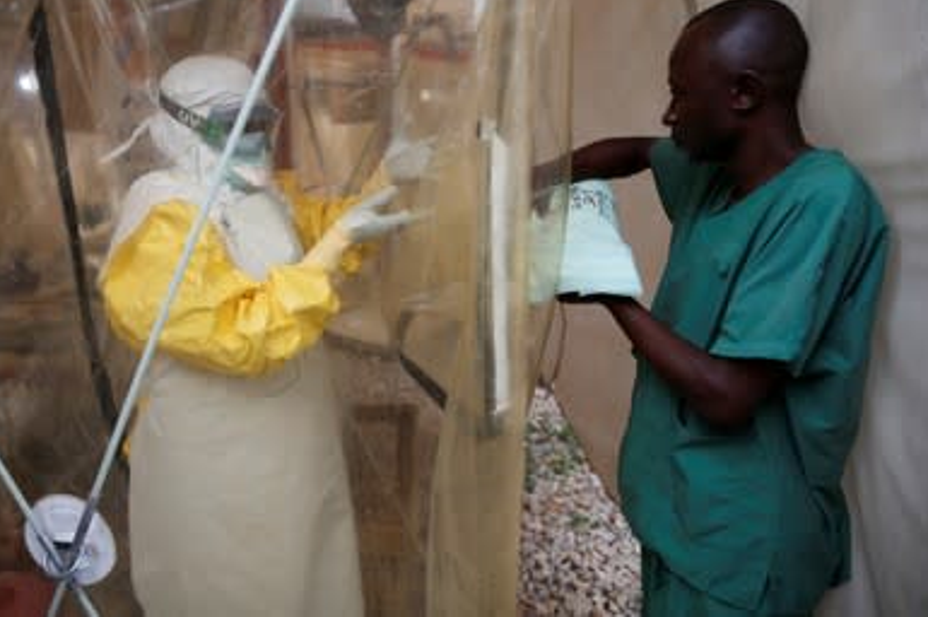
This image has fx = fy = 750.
Q1. Estimate how far from the lens the protective goggles @ 222,119 is.
A1. around 4.3 ft

Q2. What's the z-distance of the white cloth @ 596,247 from the camera?
A2. around 4.4 ft

Q3. distance camera the surface at 386,288
A3. around 5.1 ft

